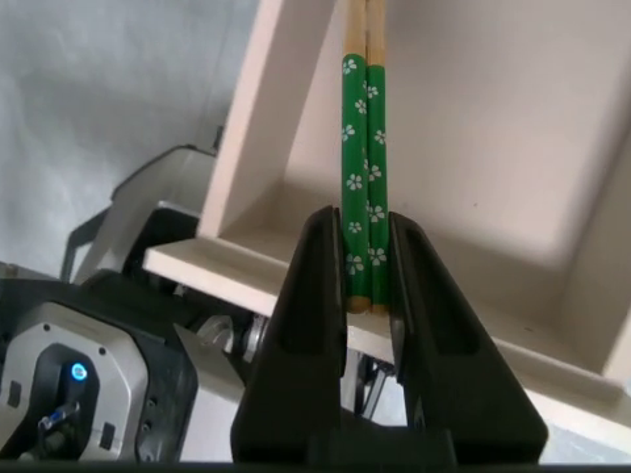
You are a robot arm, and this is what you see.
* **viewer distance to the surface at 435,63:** 449 mm
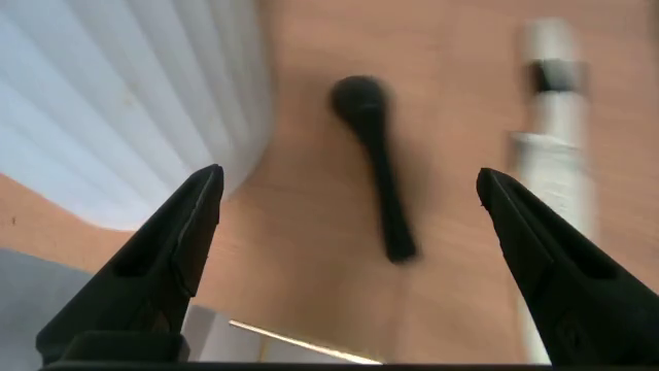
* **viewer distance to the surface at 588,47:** 320 mm
